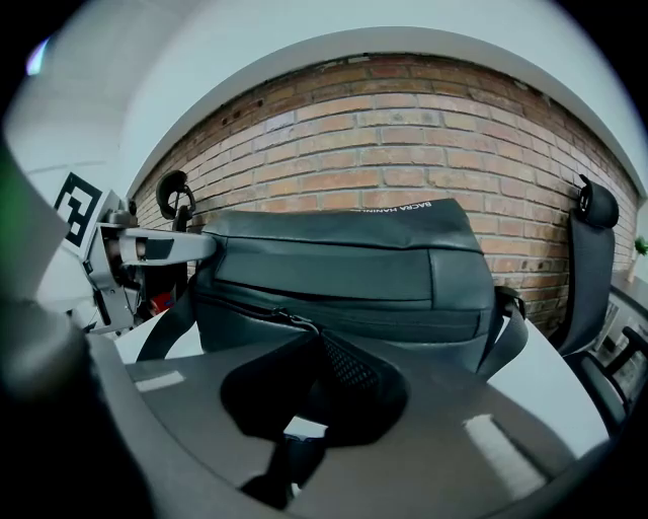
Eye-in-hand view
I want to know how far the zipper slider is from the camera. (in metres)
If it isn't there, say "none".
Estimated at 0.12 metres.
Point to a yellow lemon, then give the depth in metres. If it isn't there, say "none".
none
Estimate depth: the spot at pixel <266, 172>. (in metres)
Roughly 0.47 metres.
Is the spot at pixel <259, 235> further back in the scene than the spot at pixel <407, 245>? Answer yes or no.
yes
